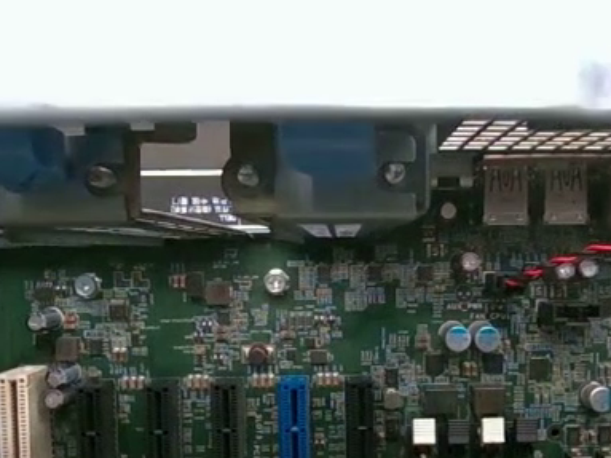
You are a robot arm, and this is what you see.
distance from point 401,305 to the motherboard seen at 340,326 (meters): 0.020
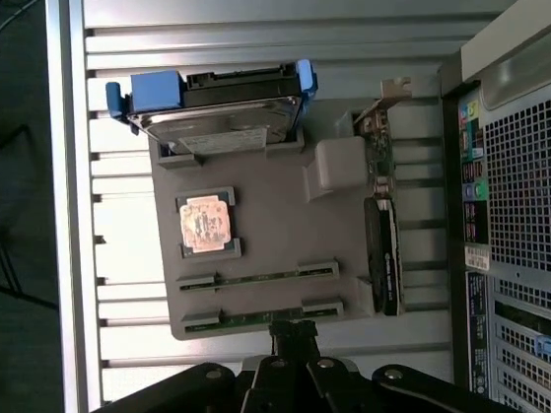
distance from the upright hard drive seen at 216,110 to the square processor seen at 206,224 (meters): 0.148
